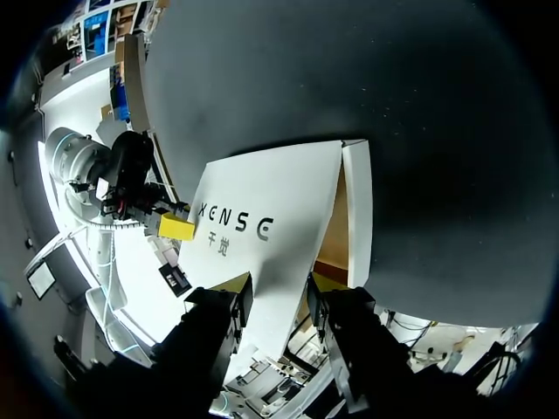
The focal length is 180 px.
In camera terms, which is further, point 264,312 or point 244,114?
point 244,114

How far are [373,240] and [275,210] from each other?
3.77 inches

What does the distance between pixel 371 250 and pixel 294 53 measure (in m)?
0.197

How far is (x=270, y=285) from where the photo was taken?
12.7 centimetres

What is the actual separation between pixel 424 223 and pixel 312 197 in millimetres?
95

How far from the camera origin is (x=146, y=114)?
120.5cm

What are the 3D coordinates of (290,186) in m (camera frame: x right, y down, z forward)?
(0.006, -0.017, 0.133)

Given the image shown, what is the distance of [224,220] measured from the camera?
186 mm

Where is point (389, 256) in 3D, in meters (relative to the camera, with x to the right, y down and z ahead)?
(0.102, 0.044, 0.149)

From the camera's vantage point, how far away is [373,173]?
13.0 cm

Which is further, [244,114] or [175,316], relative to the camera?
[175,316]

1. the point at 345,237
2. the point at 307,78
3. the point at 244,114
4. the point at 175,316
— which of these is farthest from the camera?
the point at 175,316

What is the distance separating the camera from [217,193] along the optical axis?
209 mm

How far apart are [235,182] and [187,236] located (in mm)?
116

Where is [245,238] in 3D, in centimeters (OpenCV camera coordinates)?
(-3.1, 2.4, 15.5)

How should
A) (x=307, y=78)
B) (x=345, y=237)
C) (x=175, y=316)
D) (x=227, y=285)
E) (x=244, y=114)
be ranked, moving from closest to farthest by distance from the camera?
(x=227, y=285) → (x=307, y=78) → (x=345, y=237) → (x=244, y=114) → (x=175, y=316)

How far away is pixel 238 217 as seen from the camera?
0.553ft

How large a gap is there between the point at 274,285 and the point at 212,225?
0.371 ft

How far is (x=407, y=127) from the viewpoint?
0.311ft

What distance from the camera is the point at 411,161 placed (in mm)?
104

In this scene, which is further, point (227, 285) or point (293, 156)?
point (293, 156)

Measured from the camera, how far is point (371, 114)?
0.108m

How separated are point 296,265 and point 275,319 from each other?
4.5cm
